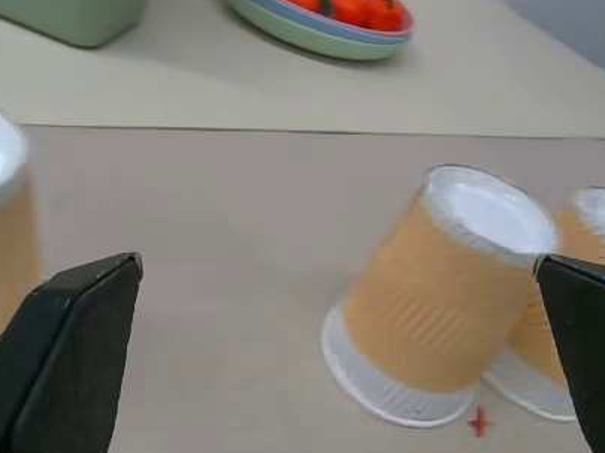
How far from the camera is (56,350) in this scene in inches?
2.64

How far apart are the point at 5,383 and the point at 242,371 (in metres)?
0.176

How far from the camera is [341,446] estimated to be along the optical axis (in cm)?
21.8

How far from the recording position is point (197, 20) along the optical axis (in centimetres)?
50.9

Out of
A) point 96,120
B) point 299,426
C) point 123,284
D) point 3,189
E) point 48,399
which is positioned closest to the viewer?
point 48,399

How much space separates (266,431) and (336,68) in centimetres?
37.2

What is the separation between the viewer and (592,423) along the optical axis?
85mm

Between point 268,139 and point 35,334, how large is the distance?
322 mm

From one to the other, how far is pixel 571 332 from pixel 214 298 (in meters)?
0.186

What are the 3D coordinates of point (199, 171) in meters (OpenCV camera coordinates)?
(-0.057, -0.031, 0.332)

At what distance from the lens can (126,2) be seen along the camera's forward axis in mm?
420

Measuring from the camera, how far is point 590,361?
3.41 inches

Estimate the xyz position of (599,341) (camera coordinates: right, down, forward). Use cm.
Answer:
(4.2, 1.6, 8.3)

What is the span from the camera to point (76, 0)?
378 millimetres

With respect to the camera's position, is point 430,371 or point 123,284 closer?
point 123,284

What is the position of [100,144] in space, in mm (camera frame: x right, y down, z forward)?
(-110, -45, 322)

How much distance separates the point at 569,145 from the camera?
1.809ft

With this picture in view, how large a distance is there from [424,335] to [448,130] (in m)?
0.297

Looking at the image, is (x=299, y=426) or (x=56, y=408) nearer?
(x=56, y=408)

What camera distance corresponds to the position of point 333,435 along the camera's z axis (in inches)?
8.71

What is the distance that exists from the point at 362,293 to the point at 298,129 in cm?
18.9

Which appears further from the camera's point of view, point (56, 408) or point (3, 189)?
point (3, 189)

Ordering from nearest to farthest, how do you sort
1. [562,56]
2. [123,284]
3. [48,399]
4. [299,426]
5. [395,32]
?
[48,399] → [123,284] → [299,426] → [395,32] → [562,56]
